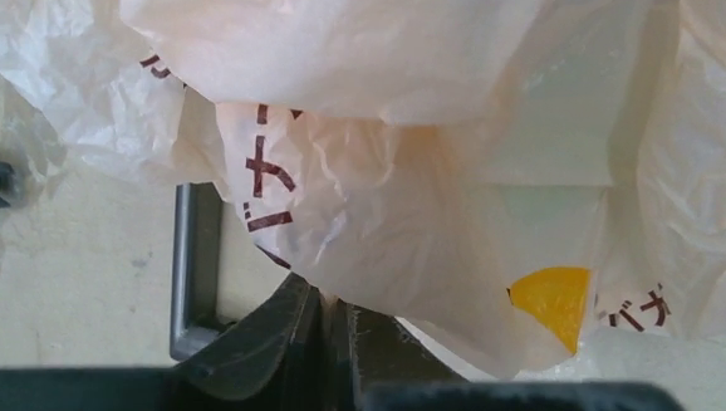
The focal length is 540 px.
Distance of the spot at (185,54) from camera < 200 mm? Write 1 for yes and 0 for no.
1
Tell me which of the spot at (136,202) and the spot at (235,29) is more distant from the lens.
spot at (136,202)
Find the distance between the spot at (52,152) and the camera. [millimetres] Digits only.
324
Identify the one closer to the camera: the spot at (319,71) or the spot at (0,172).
spot at (319,71)
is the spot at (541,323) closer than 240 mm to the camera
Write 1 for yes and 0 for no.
1
